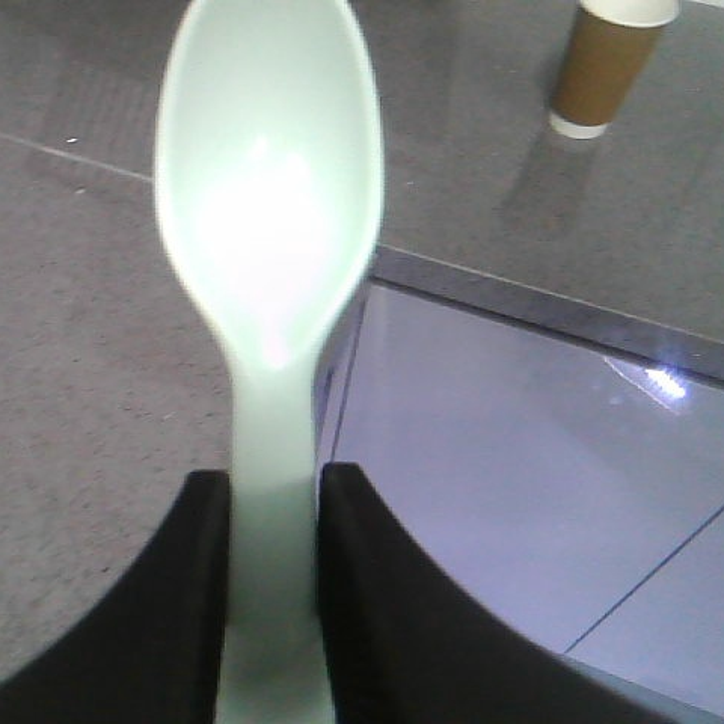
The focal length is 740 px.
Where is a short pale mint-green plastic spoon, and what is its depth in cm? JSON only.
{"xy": [267, 131], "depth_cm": 14.9}
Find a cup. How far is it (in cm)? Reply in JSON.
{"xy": [616, 33], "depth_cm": 68.0}
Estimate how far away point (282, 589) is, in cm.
11.2
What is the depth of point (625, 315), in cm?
61.9
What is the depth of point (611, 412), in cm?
70.6
